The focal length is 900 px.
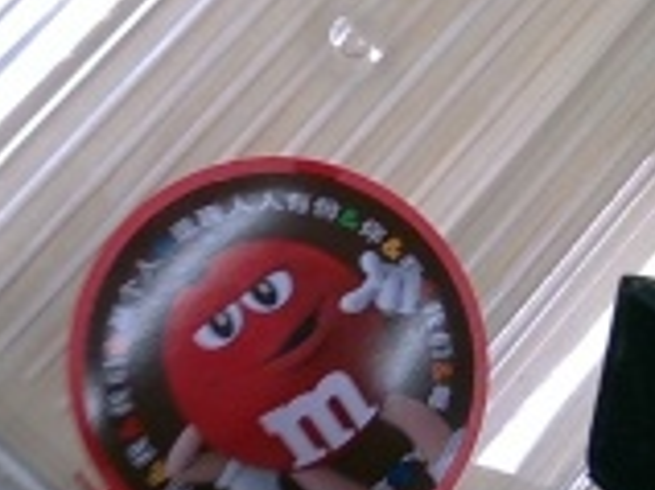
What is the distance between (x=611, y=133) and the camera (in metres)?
0.244

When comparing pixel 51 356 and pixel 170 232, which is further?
pixel 51 356

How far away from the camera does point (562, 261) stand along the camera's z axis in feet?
0.768

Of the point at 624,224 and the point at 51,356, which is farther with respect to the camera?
the point at 624,224

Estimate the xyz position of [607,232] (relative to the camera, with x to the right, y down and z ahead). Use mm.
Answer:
(68, -2, 238)

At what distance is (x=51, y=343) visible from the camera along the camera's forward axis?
206 mm

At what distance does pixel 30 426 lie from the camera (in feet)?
0.659

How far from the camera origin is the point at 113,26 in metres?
0.225

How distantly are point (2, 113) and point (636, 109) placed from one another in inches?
6.32

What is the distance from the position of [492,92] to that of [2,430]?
0.148 m

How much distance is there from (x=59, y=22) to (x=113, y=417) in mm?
129

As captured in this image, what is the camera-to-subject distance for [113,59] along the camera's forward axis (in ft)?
0.732

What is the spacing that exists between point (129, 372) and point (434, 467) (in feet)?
0.157

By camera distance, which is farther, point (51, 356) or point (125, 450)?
point (51, 356)

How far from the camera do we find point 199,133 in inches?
8.79

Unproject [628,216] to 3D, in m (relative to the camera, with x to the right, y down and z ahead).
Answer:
(0.074, -0.007, 0.240)

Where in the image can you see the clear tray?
(632,14)

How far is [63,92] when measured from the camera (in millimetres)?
219
